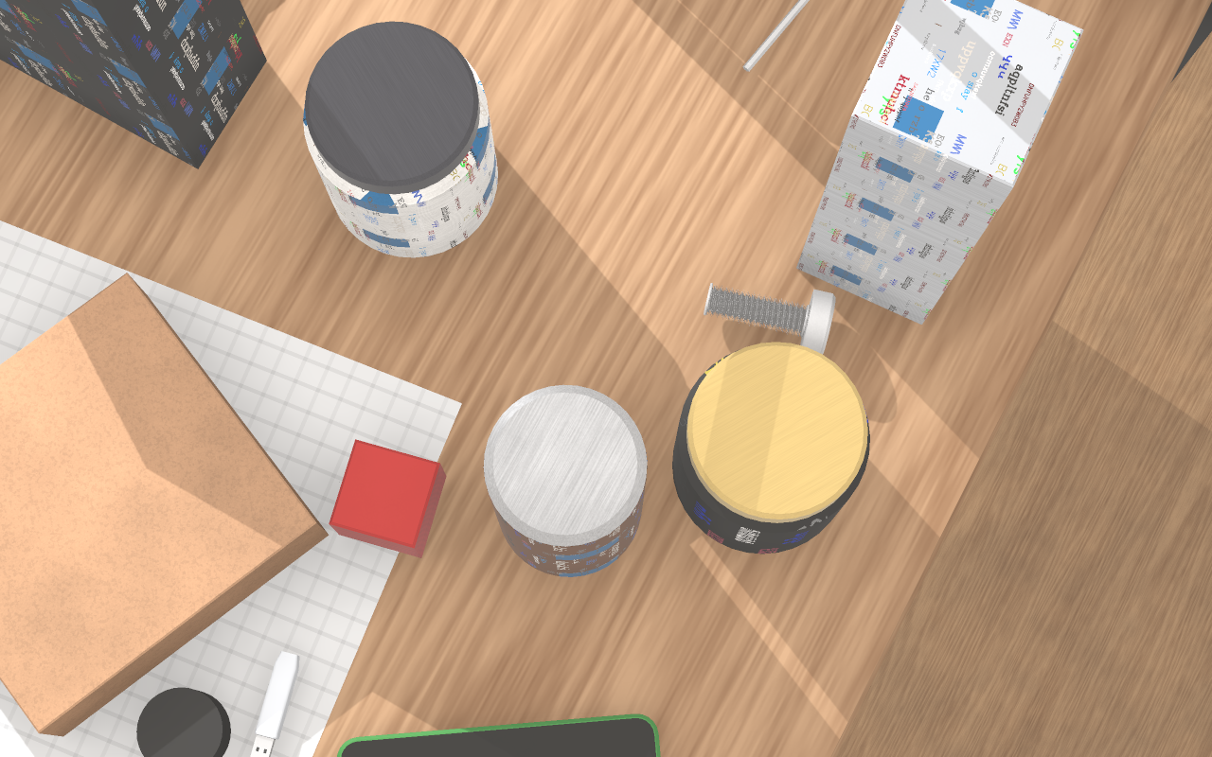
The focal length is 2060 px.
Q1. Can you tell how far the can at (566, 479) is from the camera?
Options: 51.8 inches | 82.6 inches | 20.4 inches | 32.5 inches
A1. 32.5 inches

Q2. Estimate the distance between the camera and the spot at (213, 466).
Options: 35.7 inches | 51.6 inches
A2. 35.7 inches

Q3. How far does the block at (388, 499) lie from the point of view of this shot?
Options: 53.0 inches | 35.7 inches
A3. 35.7 inches

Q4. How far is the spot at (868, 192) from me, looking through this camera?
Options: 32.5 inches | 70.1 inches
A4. 32.5 inches

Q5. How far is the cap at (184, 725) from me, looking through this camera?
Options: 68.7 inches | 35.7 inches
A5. 35.7 inches

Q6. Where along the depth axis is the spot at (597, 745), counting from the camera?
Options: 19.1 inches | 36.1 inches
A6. 36.1 inches

